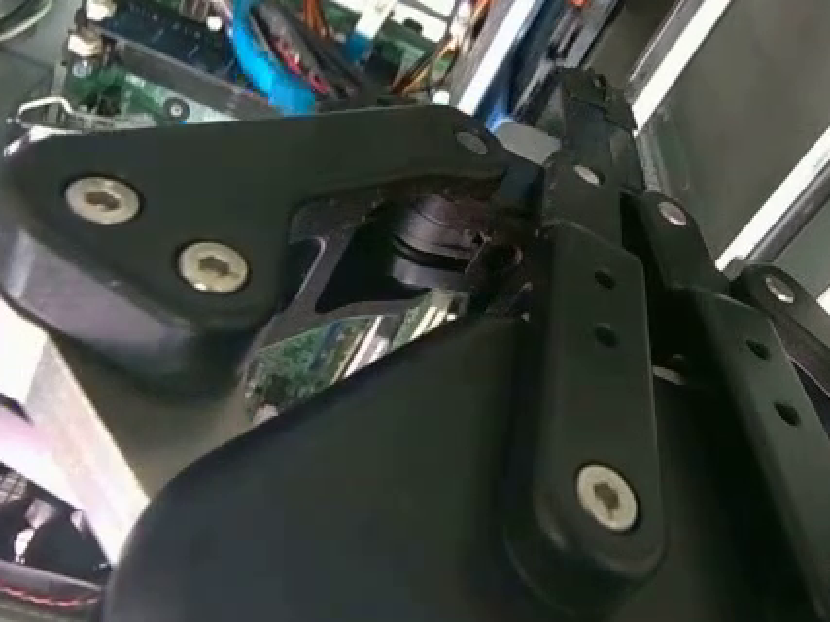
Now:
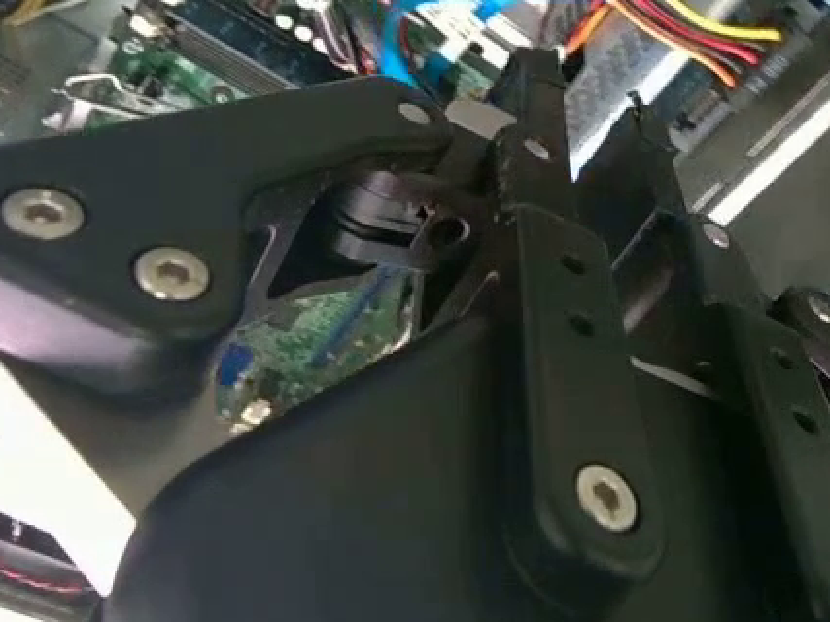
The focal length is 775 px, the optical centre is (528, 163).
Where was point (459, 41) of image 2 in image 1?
[376, 15]
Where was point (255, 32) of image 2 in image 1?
[189, 37]
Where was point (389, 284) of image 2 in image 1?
hidden
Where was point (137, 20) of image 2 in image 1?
[74, 41]
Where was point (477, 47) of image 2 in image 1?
[412, 24]
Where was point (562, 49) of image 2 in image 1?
[470, 6]
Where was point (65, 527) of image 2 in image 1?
on the gripper
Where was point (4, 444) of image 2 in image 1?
on the gripper
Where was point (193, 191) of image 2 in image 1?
on the gripper
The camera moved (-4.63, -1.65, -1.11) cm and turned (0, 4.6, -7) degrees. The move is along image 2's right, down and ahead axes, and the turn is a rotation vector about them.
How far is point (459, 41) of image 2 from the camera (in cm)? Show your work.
Match in image 1: (376, 15)
Lens distortion: small
Corrected for the turn = (376, 15) rotated by (0, -4.6, 7) degrees = (330, -9)
Disparity in x = 330 - 459 = -129 px
Pixels from centre = 330 - 528 = -198 px
Depth = (focal length × move right - pixels from centre × move ahead) / disparity = (775 × (-4.63) - (-198) × (-1.11)) / (-129) = (-3588.25 - 219.78) / (-129) = -3808.03 / (-129) = 29.5 cm
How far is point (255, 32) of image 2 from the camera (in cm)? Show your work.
Match in image 1: (189, 37)
Lens distortion: small
Corrected for the turn = (189, 37) rotated by (0, -4.6, 7) degrees = (131, -14)
Disparity in x = 131 - 255 = -124 px
Pixels from centre = 131 - 528 = -397 px
Depth = (focal length × move right - pixels from centre × move ahead) / disparity = (775 × (-4.63) - (-397) × (-1.11)) / (-124) = (-3588.25 - 440.67) / (-124) = -4028.92 / (-124) = 32.5 cm
